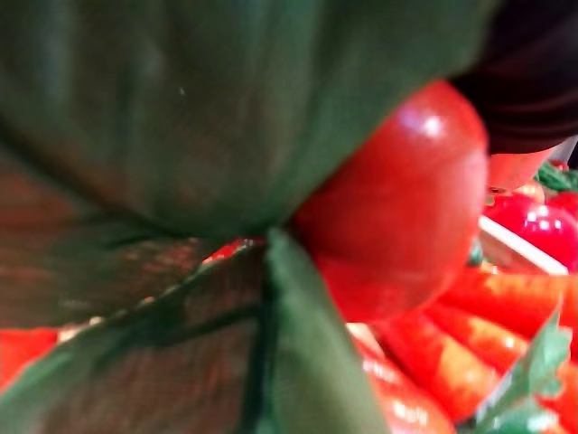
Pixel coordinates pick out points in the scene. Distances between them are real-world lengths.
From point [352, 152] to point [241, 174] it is 2.8 cm.
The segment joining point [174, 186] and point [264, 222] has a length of 2.5 cm.
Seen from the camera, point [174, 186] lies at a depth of 6.1 cm.
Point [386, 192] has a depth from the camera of 6.8 cm.
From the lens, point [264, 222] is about 7.6 cm away.
